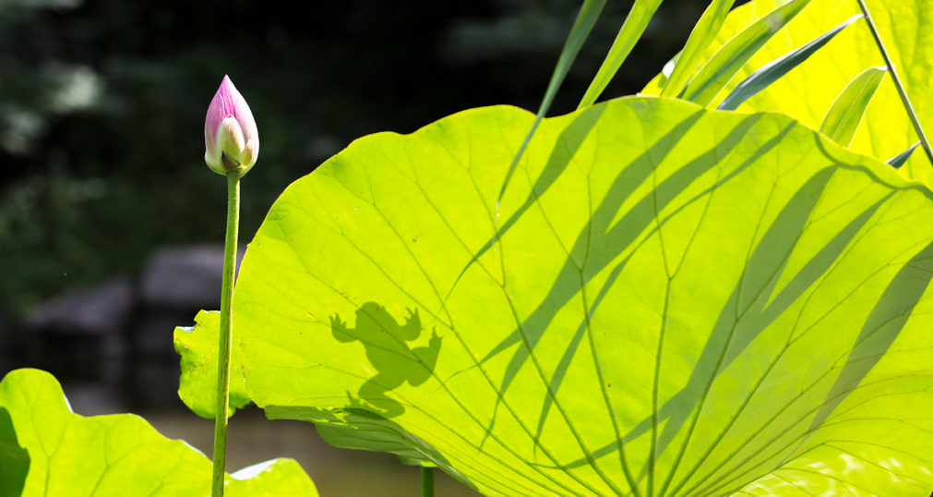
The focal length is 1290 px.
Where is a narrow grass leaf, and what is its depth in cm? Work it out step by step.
Position in the image: (778, 68)
Edges: (718, 107), (860, 14)
Span in pixels = √((860 - 718)² + (107 - 14)²) = 170 px
True span ≈ 12.3 cm
Distance = focal length × true span / span in pixels = 1290 × 12.3 / 170 = 93.3 cm
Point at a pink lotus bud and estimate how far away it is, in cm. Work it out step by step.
Position in the image: (230, 132)
Edges: (226, 76), (233, 170)
Span in pixels = √((233 - 226)² + (170 - 76)²) = 94 px
True span ≈ 7.2 cm
Distance = focal length × true span / span in pixels = 1290 × 7.2 / 94 = 98.8 cm
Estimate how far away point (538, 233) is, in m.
0.90
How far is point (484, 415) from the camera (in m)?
0.94
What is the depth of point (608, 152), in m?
0.89
